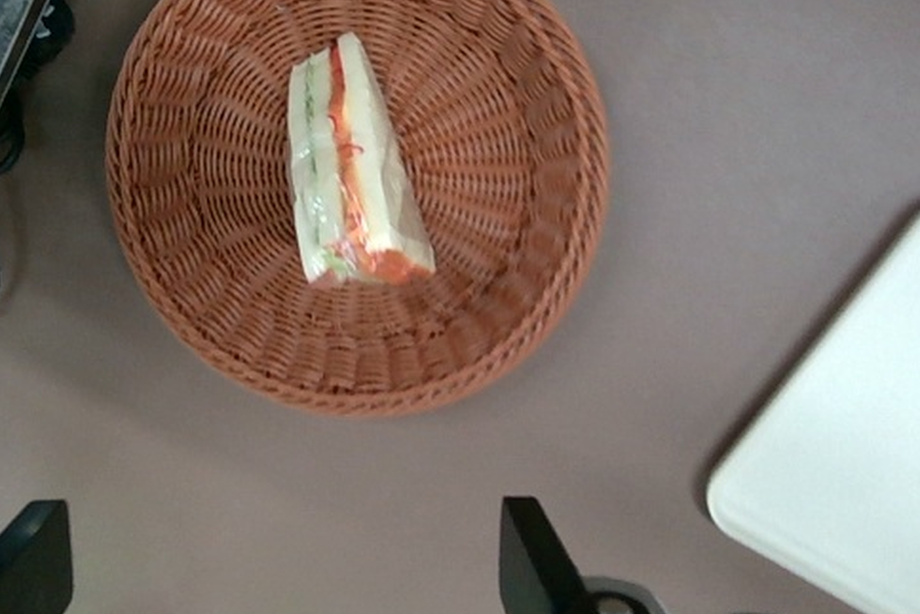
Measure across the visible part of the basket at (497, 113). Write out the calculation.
Actual size ≈ 28.9 cm
Edge pixels: (109, 162), (607, 162)
Size in the image = 607 − 109 = 498 px
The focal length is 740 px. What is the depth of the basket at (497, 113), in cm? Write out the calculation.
Depth = focal length × actual size ÷ size in the image = 740 × 28.9 ÷ 498 = 42.9 cm
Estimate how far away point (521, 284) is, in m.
0.45
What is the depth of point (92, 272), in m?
0.52
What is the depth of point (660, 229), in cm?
46.5
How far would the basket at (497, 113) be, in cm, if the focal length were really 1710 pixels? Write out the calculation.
Depth = focal length × actual size ÷ size in the image = 1710 × 28.9 ÷ 498 = 99.2 cm
